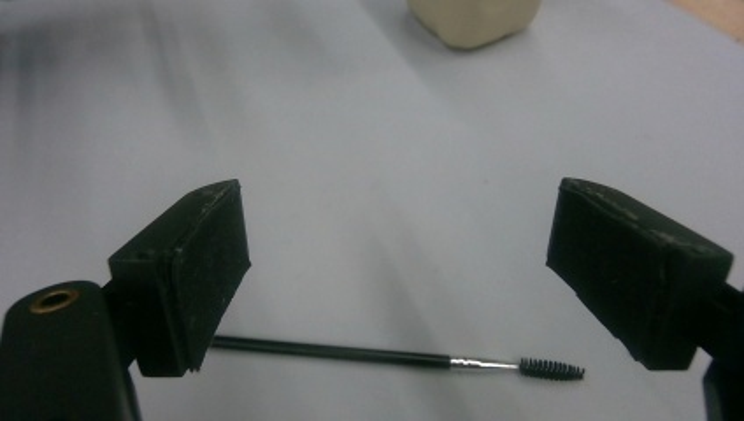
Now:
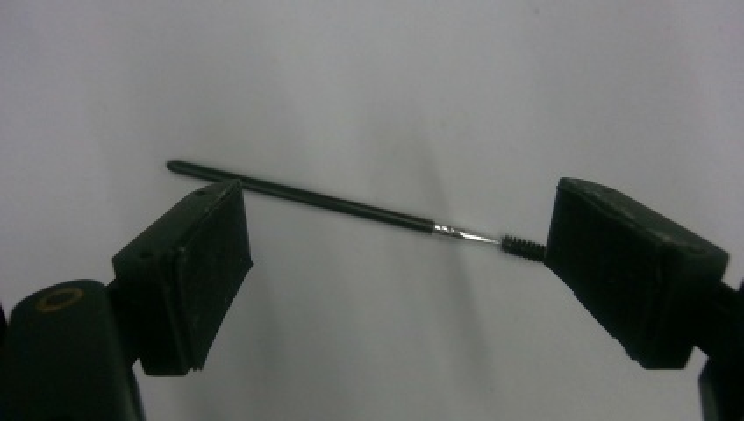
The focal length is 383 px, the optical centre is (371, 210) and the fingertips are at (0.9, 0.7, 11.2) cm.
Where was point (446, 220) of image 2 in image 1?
[461, 353]
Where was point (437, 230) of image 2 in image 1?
[454, 364]
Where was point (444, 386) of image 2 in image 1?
out of view
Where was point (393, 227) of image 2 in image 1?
[408, 367]
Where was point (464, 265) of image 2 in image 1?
[482, 394]
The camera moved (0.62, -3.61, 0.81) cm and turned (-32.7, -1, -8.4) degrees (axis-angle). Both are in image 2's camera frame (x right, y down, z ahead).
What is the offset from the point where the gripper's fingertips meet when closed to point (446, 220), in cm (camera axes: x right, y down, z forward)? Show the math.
Match in image 1: (461, 353)
Lens distortion: small
With the camera's turn undone = (461, 353) rotated by (32.7, 1, 8.4) degrees = (459, 140)
Shift in y = 140 - 220 = -80 px
Pixels from centre = 140 - 210 = -70 px
Depth = (focal length * move down - pixels from centre * move ahead) / shift = (383 * (-3.61) - (-70) * 0.81) / (-80) = (-1382.63 - (-56.7)) / (-80) = -1325.93 / (-80) = 16.6 cm
Right of the camera = (x - centre x) * depth / focal length = (446 - 371) * 16.6 / 383 = 3.3 cm
Down from the camera = (y - centre y) * depth / focal length = (220 - 210) * 16.6 / 383 = 0.4 cm
Offset = (right, down, depth) - fingertips = (3.3, 0.4, 16.6) - (0.9, 0.7, 11.2) = (2.4, -0.3, 5.4) cm
Between the fingers? no
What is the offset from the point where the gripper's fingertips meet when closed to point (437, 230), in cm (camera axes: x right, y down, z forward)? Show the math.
Match in image 1: (454, 364)
Lens distortion: small
With the camera's turn undone = (454, 364) rotated by (32.7, 1, 8.4) degrees = (449, 148)
Shift in y = 148 - 230 = -82 px
Pixels from centre = 148 - 210 = -62 px
Depth = (focal length * move down - pixels from centre * move ahead) / shift = (383 * (-3.61) - (-62) * 0.81) / (-82) = (-1382.63 - (-50.22)) / (-82) = -1332.41 / (-82) = 16.2 cm
Right of the camera = (x - centre x) * depth / focal length = (437 - 371) * 16.2 / 383 = 2.8 cm
Down from the camera = (y - centre y) * depth / focal length = (230 - 210) * 16.2 / 383 = 0.8 cm
Offset = (right, down, depth) - fingertips = (2.8, 0.8, 16.2) - (0.9, 0.7, 11.2) = (1.9, 0.1, 5.0) cm
Between the fingers? no
